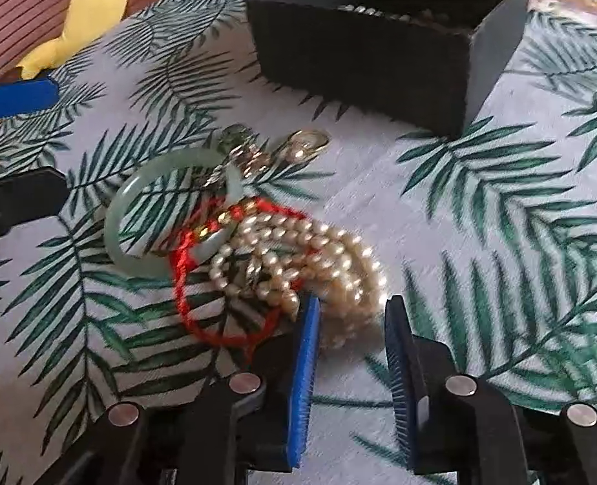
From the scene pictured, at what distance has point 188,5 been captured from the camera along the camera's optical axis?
0.355 m

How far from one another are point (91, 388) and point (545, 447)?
0.501 ft

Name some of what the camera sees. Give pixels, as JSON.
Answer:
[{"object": "pearl necklace", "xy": [316, 256]}]

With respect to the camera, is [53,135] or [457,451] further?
[53,135]

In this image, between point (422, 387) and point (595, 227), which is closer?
point (422, 387)

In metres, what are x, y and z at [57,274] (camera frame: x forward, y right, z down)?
(0.174, -0.122, 0.018)

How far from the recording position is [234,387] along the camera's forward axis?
0.262 feet

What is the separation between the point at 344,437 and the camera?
0.112m

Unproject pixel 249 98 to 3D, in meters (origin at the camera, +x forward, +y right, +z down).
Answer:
(0.222, -0.031, -0.084)

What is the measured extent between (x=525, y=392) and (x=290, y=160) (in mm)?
138

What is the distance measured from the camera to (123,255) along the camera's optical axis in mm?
171

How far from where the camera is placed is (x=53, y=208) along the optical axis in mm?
121

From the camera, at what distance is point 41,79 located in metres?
0.171

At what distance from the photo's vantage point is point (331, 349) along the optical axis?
0.426 ft

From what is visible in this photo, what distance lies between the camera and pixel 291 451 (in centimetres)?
7.0

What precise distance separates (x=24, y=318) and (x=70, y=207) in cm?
6.9

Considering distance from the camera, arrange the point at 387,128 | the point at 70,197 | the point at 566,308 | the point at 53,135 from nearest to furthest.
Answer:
the point at 566,308
the point at 387,128
the point at 70,197
the point at 53,135

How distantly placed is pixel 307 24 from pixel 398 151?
0.077 m
